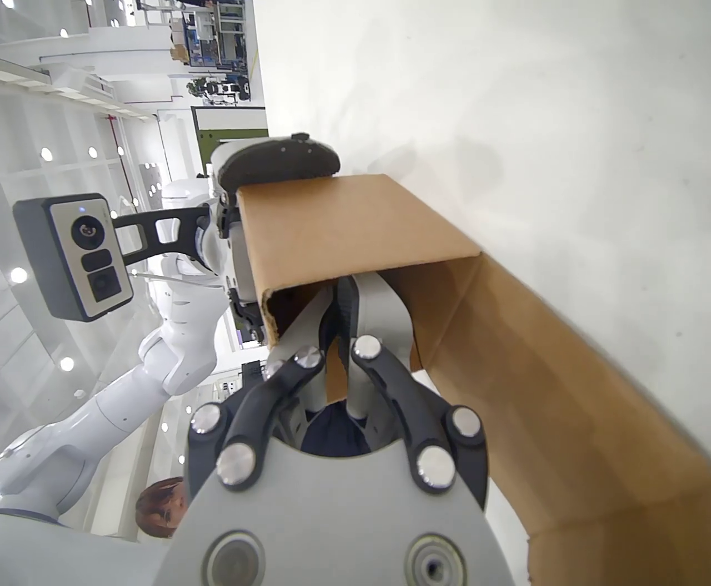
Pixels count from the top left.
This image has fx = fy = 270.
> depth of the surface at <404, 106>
12.1 centimetres
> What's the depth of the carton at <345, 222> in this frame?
10.8 centimetres
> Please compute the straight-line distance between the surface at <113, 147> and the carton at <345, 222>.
798.7 centimetres
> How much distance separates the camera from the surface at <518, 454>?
9.4 centimetres
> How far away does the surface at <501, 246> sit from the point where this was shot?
8.8 centimetres
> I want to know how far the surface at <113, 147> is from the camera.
549.9 centimetres
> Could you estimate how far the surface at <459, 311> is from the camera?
11.2 centimetres
